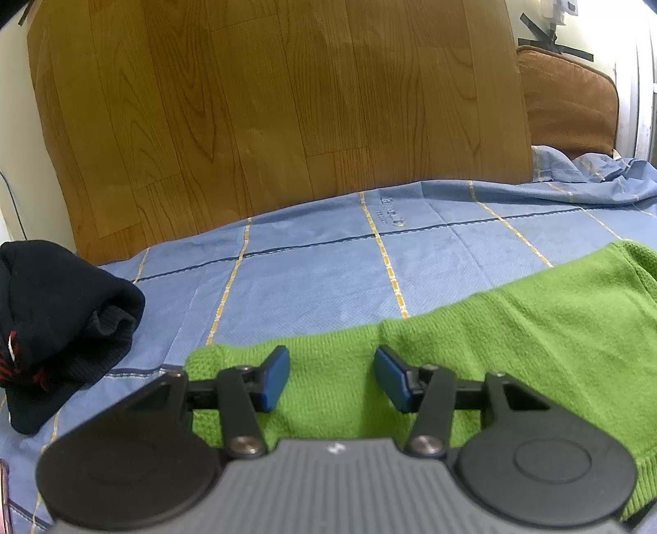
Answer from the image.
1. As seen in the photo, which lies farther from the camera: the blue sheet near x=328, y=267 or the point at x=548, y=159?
Farther: the point at x=548, y=159
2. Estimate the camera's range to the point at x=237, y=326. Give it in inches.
9.6 in from the camera.
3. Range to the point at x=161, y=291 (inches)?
It's roughly 12.1 in from the lens.
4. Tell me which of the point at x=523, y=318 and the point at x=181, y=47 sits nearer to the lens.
It looks like the point at x=523, y=318 is nearer.
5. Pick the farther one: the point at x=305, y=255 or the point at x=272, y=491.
The point at x=305, y=255 lies farther out.
